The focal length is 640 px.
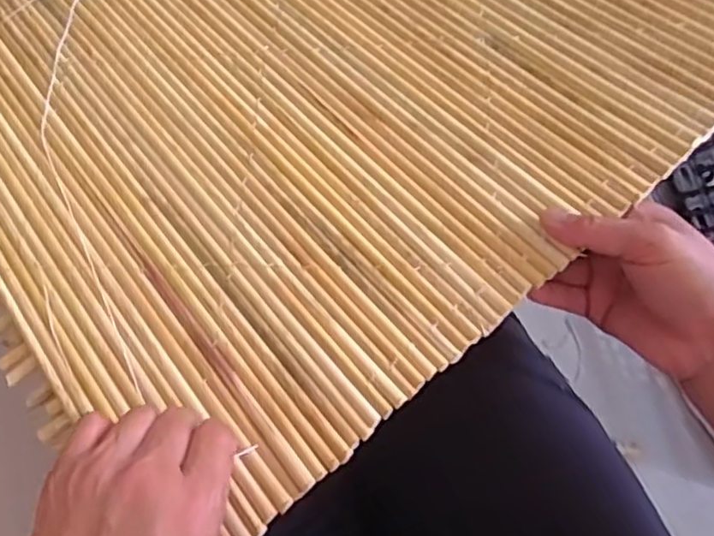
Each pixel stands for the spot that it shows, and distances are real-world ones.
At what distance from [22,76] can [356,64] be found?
25.9 centimetres

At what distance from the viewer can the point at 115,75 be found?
44.8cm

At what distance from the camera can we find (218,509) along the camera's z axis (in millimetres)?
286

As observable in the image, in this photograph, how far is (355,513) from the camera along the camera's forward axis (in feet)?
1.46

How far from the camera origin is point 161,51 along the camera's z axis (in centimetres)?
45.4

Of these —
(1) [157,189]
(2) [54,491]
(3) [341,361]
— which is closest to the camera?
(2) [54,491]

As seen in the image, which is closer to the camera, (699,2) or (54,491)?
(54,491)

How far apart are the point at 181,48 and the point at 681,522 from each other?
2.252 ft

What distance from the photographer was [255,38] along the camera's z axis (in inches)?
17.81

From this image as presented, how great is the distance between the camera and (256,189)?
1.352 feet

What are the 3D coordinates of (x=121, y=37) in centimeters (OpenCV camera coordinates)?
(-18.4, -18.0, 46.2)

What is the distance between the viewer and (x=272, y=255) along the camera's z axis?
396 millimetres

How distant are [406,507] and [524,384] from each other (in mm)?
111

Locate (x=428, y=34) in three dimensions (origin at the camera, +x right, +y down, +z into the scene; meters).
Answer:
(0.049, -0.162, 0.442)

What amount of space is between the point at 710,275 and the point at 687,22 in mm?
175

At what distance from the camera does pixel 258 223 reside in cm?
40.4

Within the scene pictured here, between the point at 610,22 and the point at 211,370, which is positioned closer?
the point at 211,370

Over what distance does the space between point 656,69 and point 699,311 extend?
6.19 inches

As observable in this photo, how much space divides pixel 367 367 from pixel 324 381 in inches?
0.97

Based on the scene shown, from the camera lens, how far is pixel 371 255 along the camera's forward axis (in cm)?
39.1

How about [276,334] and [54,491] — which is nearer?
[54,491]

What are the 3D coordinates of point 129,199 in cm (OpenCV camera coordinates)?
(-15.4, -4.5, 41.5)

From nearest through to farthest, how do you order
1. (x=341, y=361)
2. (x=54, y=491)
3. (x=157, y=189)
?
(x=54, y=491) < (x=341, y=361) < (x=157, y=189)
